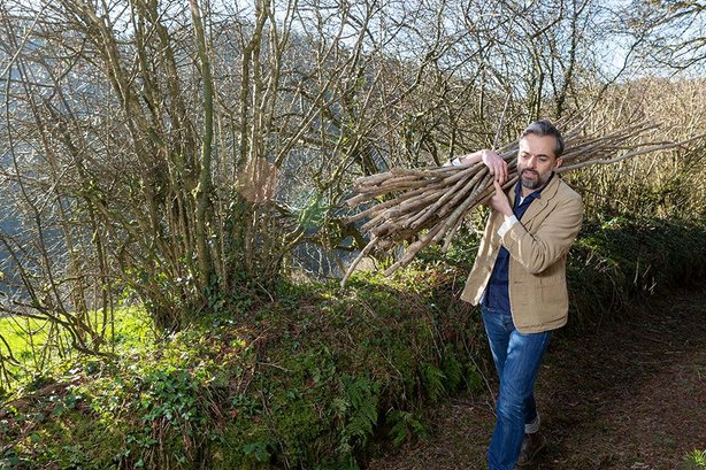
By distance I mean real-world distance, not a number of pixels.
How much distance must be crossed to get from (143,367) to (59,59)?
6.71ft

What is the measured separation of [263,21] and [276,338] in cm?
221

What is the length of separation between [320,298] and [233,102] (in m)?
1.82

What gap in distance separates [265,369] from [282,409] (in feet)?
1.03

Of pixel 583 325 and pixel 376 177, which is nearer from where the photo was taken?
pixel 376 177

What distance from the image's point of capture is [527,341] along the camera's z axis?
2.99 m

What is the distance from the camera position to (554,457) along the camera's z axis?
12.0 ft

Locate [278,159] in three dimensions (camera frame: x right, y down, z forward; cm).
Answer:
(-57, -59, 452)

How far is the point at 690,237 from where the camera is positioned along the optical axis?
8.81m

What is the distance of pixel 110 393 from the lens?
340cm

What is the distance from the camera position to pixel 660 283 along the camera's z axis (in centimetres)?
765

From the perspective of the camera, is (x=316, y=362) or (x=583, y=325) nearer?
(x=316, y=362)

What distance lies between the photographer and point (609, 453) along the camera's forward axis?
12.0 feet

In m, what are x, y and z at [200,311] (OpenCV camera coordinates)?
(-1.13, 0.57, 4.35)

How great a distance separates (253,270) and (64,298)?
5.19ft

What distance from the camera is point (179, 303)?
4.40 m

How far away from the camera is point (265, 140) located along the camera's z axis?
4443 millimetres

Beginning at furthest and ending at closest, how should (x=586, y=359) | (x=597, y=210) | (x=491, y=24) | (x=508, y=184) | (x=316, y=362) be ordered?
(x=597, y=210)
(x=491, y=24)
(x=586, y=359)
(x=316, y=362)
(x=508, y=184)

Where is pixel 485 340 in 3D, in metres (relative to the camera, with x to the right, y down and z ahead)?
(1.12, 0.89, 4.81)

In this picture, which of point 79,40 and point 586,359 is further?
point 586,359

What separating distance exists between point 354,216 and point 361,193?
0.75 ft

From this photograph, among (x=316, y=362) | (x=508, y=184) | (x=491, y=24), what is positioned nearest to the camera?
(x=508, y=184)

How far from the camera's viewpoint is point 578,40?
716cm
